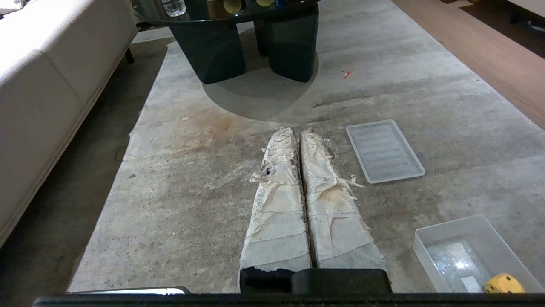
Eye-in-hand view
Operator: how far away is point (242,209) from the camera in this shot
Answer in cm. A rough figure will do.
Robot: 88 cm or so.
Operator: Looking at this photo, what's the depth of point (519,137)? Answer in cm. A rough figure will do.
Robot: Somewhere near 93 cm.
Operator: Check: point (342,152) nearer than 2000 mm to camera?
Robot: Yep.
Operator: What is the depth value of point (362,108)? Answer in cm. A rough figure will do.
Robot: 113 cm or so.
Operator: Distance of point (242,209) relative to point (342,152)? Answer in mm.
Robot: approx 400 mm
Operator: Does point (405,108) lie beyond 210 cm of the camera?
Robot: Nope.
